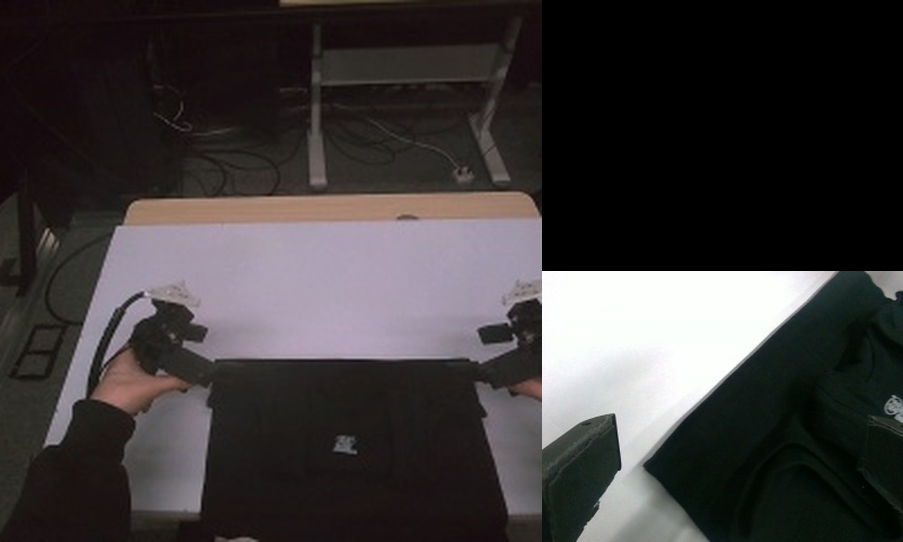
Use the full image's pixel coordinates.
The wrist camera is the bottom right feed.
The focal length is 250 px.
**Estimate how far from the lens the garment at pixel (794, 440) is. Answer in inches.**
6.6 in

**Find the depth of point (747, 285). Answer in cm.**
25.9 cm

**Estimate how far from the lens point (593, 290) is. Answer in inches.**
7.8 in

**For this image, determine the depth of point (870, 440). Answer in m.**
0.082 m

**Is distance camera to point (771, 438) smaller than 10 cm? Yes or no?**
no

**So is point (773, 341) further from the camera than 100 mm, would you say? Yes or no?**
yes

